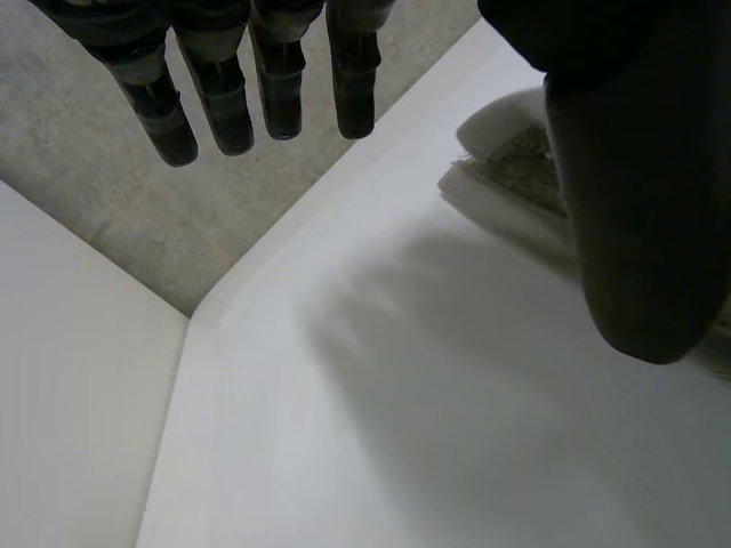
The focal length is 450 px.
How much is the distance from the surface at <91, 504> to the surface at <128, 176> in centimetres? Just the number.
Answer:
36.4
How far away does the surface at <205, 241> sit from the point where this was shot in centimetres? Just the number.
Answer:
54.5
Estimate depth: the surface at <13, 311>. (Unit: centimetres) Just the number.
Answer:
32.7
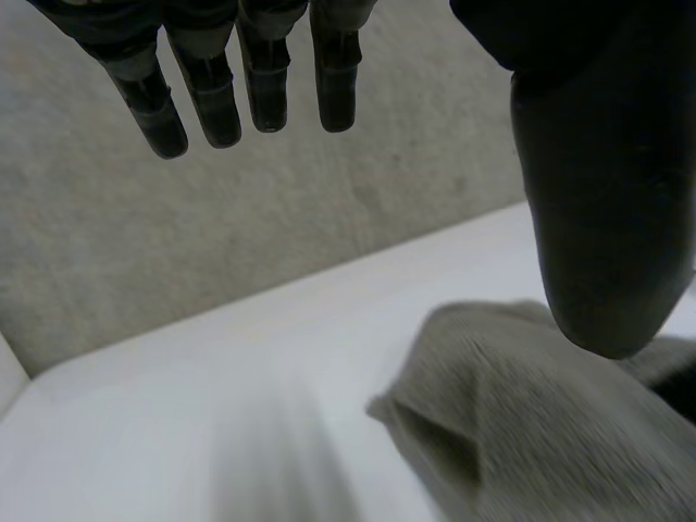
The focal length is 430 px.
How much is the distance from the surface at <298, 165> to the surface at <97, 309> in centimetres? Just the number.
Answer:
39.0
How far away does the surface at <97, 309> sit from the point where this was shot in centimetres? Just the number.
Answer:
66.5
Estimate depth: the surface at <79, 394>. (Unit: centimetres) Just the number.
Answer:
55.6
